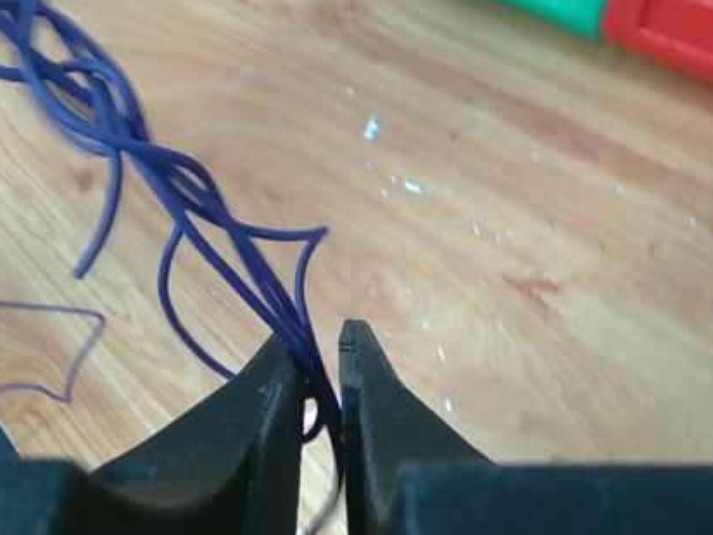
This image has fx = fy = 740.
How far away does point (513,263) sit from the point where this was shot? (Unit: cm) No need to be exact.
I'd estimate 30cm.
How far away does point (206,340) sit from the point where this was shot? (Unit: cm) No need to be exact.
I'd estimate 34cm.
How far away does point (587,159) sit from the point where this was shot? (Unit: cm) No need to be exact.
I'd estimate 30cm.
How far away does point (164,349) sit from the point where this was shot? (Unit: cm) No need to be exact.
I'd estimate 35cm.
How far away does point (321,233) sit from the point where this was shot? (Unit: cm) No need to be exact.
I'd estimate 34cm.
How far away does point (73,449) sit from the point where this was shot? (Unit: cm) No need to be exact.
I'd estimate 34cm.
